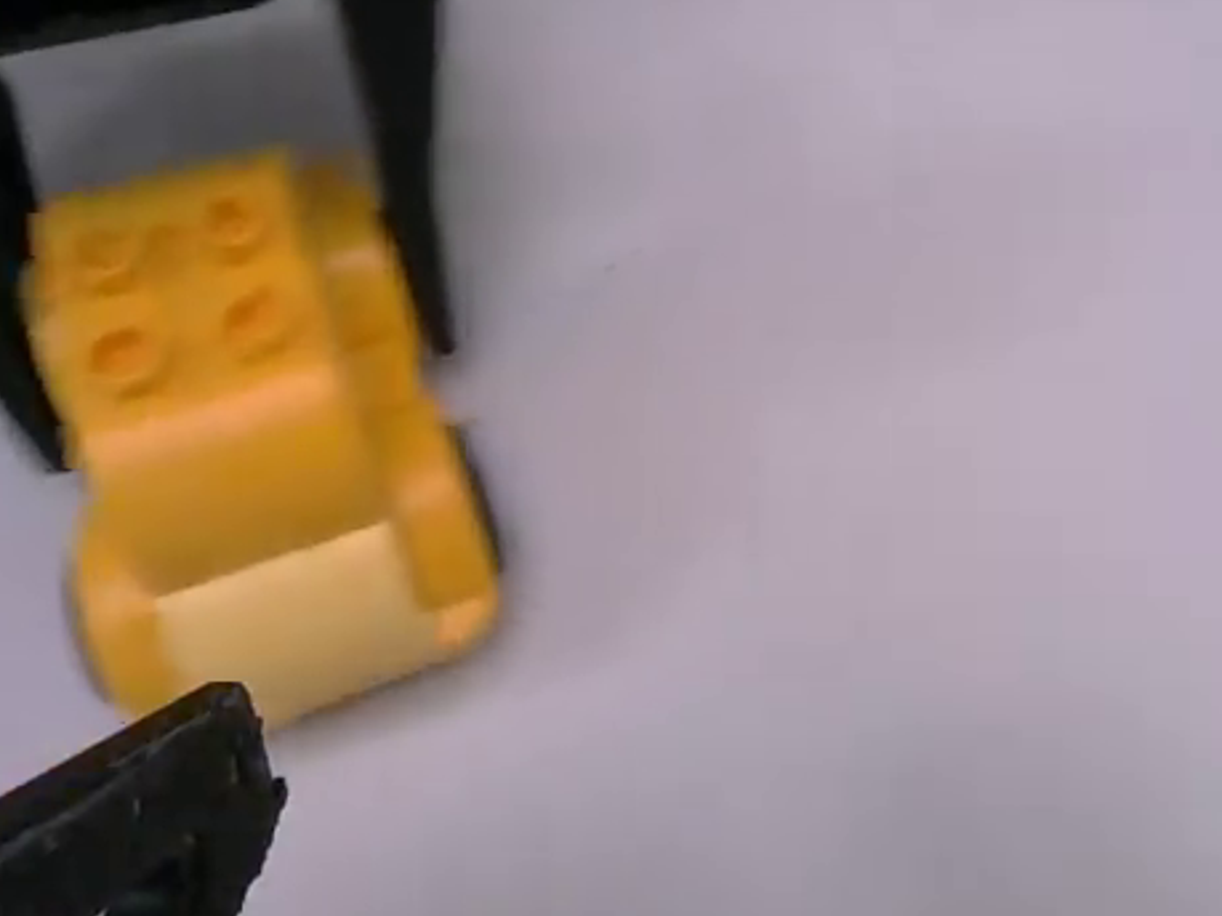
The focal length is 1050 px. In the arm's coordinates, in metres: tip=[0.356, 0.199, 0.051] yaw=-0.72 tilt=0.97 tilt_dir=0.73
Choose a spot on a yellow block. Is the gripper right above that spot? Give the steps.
Yellow block: at (280, 533)
Going straight down, the gripper lands at: (690, 824)
Gap right in the picture: about -0.062 m
Gap up in the picture: about 0.034 m
Picture right, in the arm's axes = (cos(yaw), sin(yaw)) = (cos(-0.72), sin(-0.72)) = (0.752, -0.659)
Picture up, in the arm's axes = (-sin(yaw), cos(yaw)) = (0.659, 0.752)
Move = gap right * picture right + gap up * picture up = -0.062 * (0.752, -0.659) + 0.034 * (0.659, 0.752) = (-0.024, 0.066) m
Goal = tip + move = (0.356, 0.199) + (-0.024, 0.066) = (0.332, 0.265) m
Distance to move = sqrt((-0.024)^2 + 0.066^2) = 0.070 m
Lined up (within 0.02 m)? 0.070 >= 0.02, so no
